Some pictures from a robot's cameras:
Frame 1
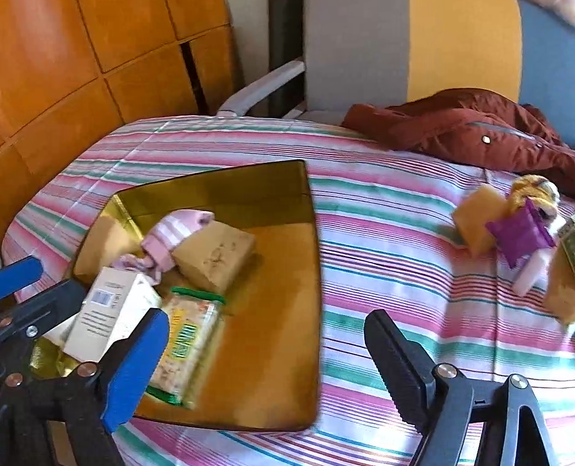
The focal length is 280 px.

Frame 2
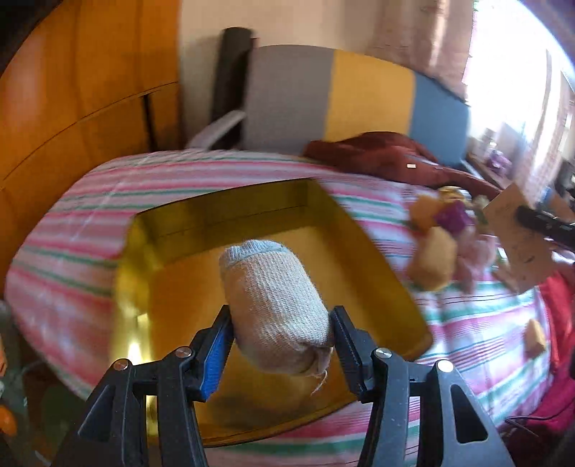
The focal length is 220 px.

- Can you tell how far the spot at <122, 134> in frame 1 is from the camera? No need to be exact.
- 640 millimetres
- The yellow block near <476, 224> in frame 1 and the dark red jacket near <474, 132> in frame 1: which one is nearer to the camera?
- the yellow block
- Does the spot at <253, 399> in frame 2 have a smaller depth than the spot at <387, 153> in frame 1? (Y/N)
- Y
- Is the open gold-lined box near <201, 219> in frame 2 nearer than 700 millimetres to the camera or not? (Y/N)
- Y
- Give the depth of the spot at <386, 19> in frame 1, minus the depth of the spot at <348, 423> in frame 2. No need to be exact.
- 521 millimetres
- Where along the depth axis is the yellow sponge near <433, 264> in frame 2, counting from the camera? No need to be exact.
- 227 millimetres
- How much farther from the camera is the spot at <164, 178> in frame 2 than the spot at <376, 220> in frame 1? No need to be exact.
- 99 millimetres
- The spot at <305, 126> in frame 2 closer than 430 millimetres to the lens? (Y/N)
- N
